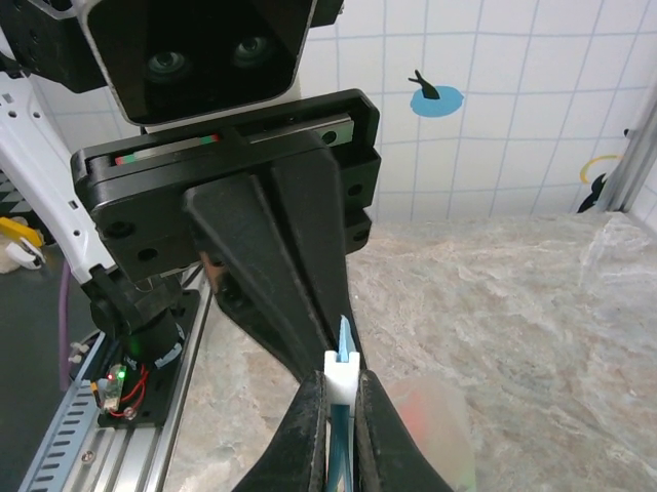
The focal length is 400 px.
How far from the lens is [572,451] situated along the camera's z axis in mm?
387

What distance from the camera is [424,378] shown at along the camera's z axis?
45.7 cm

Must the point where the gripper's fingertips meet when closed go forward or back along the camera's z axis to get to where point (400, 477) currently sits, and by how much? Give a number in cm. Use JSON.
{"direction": "back", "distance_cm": 4.2}

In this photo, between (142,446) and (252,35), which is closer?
(252,35)

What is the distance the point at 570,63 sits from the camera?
61.5cm

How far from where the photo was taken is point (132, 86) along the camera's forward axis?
97mm

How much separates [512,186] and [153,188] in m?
0.748

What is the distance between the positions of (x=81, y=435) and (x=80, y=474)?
0.042 metres

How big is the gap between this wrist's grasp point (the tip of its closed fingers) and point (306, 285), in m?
0.032

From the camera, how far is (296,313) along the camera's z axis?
10.9cm

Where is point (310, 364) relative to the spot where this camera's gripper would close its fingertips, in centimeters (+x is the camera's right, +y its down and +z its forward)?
(-0.8, -0.3, 1.3)

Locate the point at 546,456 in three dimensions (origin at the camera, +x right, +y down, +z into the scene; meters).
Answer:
(0.207, 0.203, 0.384)

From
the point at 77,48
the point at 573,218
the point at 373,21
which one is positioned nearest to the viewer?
the point at 77,48

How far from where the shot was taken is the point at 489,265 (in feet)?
1.998

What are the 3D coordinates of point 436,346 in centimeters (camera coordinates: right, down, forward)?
(12.8, 12.3, 49.2)

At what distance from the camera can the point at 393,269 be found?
0.609 meters

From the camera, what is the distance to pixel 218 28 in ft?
0.283

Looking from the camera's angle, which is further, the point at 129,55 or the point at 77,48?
the point at 77,48

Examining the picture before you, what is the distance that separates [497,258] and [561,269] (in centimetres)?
9.2

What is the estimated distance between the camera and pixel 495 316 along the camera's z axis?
52.9 cm

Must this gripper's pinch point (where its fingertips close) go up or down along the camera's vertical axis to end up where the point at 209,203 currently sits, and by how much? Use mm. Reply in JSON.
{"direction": "up", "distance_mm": 47}

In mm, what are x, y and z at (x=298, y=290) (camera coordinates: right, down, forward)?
(-9, 12, 111)

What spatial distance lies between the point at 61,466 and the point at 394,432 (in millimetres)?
461

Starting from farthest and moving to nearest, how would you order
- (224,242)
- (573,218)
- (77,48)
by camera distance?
(573,218) > (77,48) > (224,242)

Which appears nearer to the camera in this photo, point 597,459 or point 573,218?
point 597,459

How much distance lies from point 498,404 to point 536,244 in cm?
31.9

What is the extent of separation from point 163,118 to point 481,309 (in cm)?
50.7
